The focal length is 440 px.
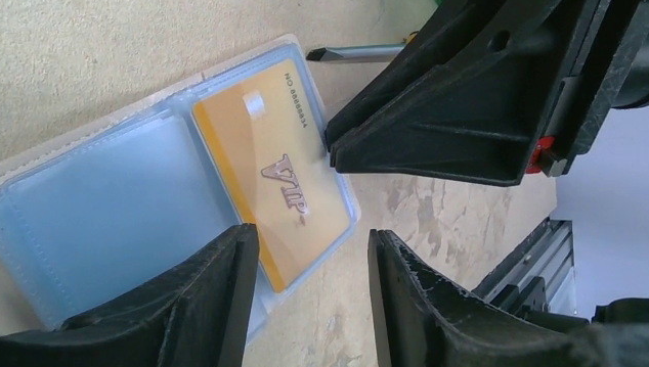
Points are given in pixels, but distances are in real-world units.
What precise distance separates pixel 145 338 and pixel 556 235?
656 mm

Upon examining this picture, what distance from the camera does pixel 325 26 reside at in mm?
227

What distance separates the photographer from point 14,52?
0.404ft

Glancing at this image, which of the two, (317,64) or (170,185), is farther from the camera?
(317,64)

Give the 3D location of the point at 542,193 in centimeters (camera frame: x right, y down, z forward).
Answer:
(28.5, 1.3, 56.7)

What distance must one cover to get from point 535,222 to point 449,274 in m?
0.257

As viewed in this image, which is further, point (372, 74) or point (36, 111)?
point (372, 74)

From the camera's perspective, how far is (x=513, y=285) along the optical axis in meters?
0.467

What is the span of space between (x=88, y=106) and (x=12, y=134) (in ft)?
0.073

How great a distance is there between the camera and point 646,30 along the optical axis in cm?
14.5

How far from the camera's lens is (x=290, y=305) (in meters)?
0.209

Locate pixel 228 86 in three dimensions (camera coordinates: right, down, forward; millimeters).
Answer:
(-35, -36, 162)

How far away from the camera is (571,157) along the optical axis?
0.588 feet

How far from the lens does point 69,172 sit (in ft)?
0.419

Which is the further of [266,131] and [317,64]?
[317,64]

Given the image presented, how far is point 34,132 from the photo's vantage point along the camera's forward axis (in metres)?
0.128

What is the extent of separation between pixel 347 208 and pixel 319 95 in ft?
0.194
